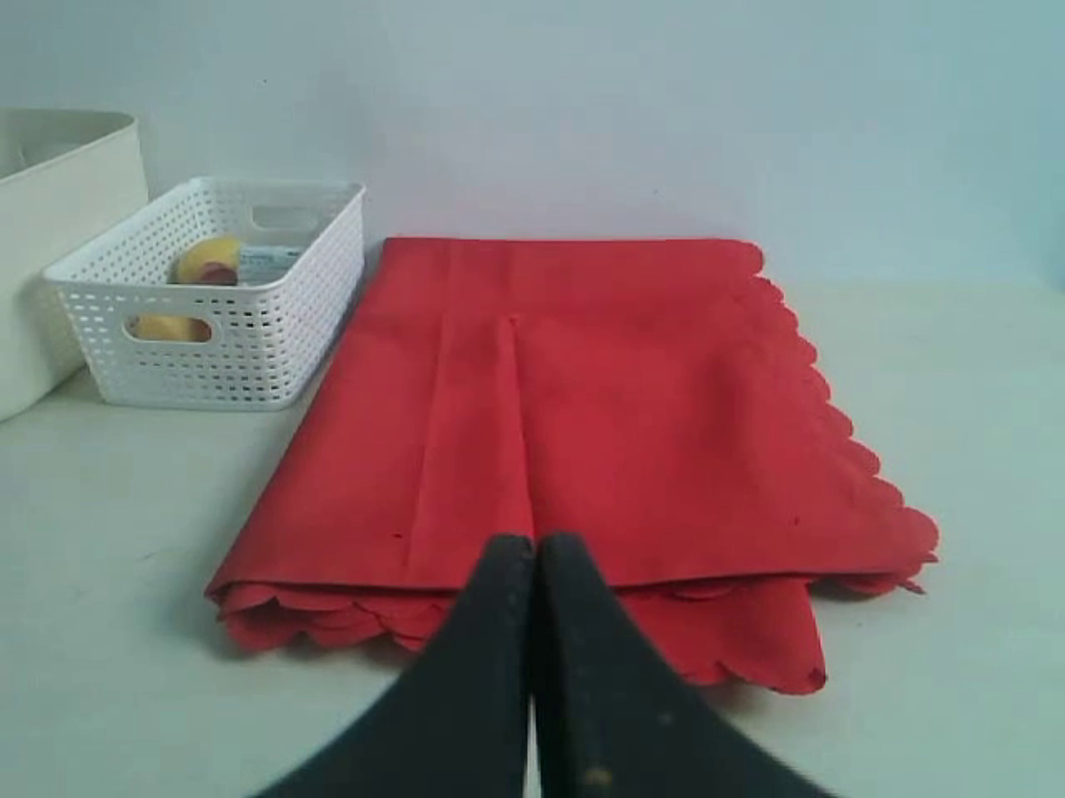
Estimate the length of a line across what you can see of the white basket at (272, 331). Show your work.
Physical size ≈ 19.6 cm
Opposite edges: (56, 289), (349, 298)
Size in the image = √((349 − 56)² + (298 − 289)²) = 293 px
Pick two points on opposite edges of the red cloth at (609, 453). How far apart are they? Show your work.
Physical size ≈ 32.1 cm
Opposite edges: (300, 428), (874, 475)
Size in the image = √((874 − 300)² + (475 − 428)²) = 576 px
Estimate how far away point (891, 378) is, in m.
0.556
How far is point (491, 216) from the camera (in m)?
0.677
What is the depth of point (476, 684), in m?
0.078
